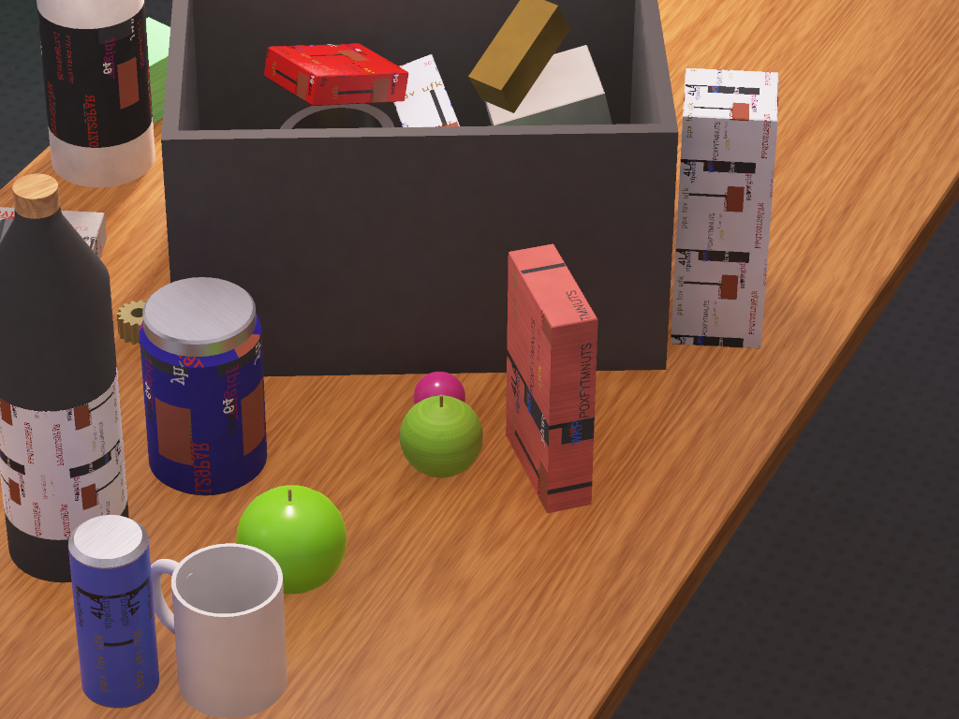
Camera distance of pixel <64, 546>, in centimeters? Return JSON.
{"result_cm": 221}

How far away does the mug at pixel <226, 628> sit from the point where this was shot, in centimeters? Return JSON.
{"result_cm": 207}

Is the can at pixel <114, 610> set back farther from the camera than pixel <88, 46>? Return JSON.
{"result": false}

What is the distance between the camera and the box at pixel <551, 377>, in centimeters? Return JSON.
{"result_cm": 222}

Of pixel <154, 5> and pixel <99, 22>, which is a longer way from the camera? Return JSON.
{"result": "pixel <154, 5>"}

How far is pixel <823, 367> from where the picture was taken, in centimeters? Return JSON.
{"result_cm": 244}

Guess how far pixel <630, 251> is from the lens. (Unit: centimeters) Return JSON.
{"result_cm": 237}

